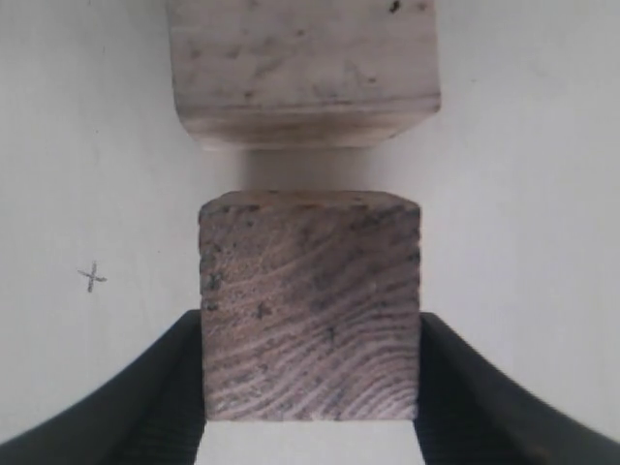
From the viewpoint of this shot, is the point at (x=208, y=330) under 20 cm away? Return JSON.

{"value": true}

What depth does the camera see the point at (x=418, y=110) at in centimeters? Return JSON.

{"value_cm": 11}

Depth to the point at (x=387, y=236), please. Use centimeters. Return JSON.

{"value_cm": 10}

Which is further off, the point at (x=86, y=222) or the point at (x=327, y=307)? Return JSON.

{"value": "point at (x=86, y=222)"}

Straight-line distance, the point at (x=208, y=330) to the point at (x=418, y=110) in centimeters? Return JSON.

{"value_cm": 6}

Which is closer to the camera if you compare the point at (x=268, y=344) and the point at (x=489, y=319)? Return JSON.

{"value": "point at (x=268, y=344)"}

